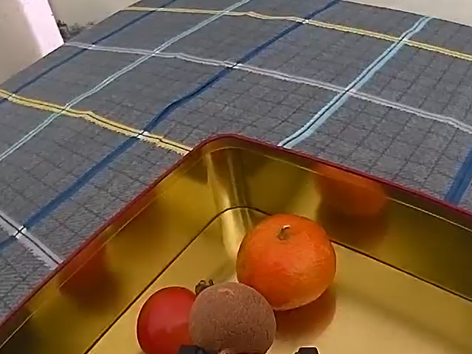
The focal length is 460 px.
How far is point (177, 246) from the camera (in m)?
0.216
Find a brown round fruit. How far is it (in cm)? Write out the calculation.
Pixel: (233, 317)
Edge pixels: (188, 322), (274, 316)
Apparent size = √((274 - 188)² + (322 - 316)²) = 86 px
Actual size ≈ 2.4 cm
Depth = focal length · actual size / apparent size = 460 · 2.4 / 86 = 12.8 cm
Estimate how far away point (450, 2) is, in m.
0.468
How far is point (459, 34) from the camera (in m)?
0.366
